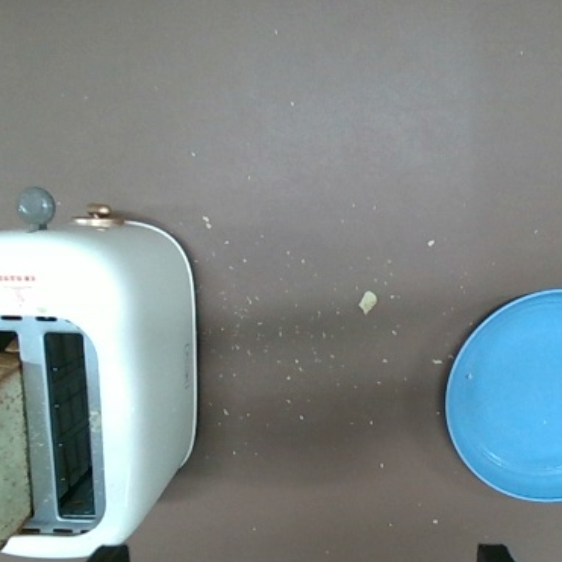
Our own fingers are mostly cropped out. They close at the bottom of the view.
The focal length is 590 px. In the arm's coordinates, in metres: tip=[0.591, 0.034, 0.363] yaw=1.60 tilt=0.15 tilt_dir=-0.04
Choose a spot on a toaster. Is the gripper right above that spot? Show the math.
Toaster: pixel (90, 294)
Where the gripper would land: (335, 307)
Error right in the image ~ -0.147 m
Error up in the image ~ 0.041 m
Image right, in the arm's axes = (cos(yaw), sin(yaw)) = (cos(1.60), sin(1.60)) = (-0.029, 1.000)
Image up, in the arm's axes = (-sin(yaw), cos(yaw)) = (-1.000, -0.029)
Move = error right * image right + error up * image up = -0.147 * (-0.029, 1.000) + 0.041 * (-1.000, -0.029) = (-0.037, -0.148) m
Target = tip + move = (0.591, 0.034) + (-0.037, -0.148) = (0.554, -0.114) m
Length of the move = sqrt((-0.037)**2 + (-0.148)**2) = 0.153 m
Lined up (within 0.02 m)? 0.153 >= 0.02, so no
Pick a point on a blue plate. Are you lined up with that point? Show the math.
Blue plate: pixel (558, 382)
Where the gripper would land: (335, 307)
Error right in the image ~ 0.203 m
Error up in the image ~ -0.073 m
Image right, in the arm's axes = (cos(yaw), sin(yaw)) = (cos(1.60), sin(1.60)) = (-0.029, 1.000)
Image up, in the arm's axes = (-sin(yaw), cos(yaw)) = (-1.000, -0.029)
Move = error right * image right + error up * image up = 0.203 * (-0.029, 1.000) + (-0.073) * (-1.000, -0.029) = (0.067, 0.205) m
Target = tip + move = (0.591, 0.034) + (0.067, 0.205) = (0.658, 0.239) m
Length of the move = sqrt(0.067**2 + 0.205**2) = 0.216 m
Lined up (within 0.02 m)? 0.216 >= 0.02, so no
